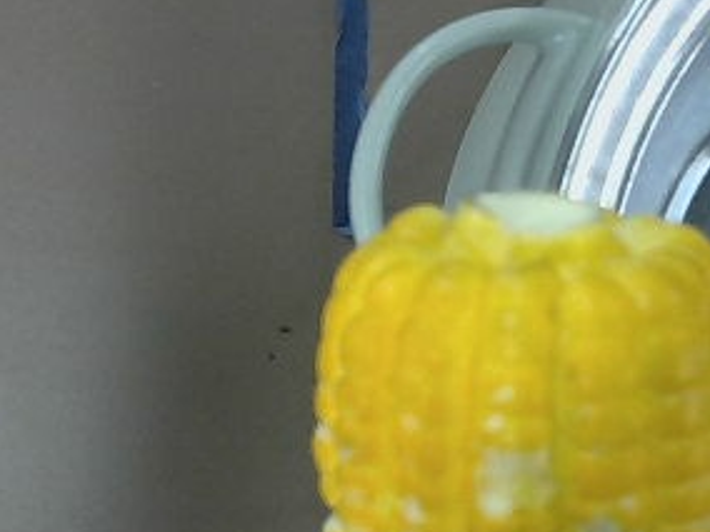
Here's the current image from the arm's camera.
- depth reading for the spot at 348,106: 34.8 centimeters
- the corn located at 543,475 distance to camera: 12.0 centimeters
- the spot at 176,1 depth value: 34.4 centimeters
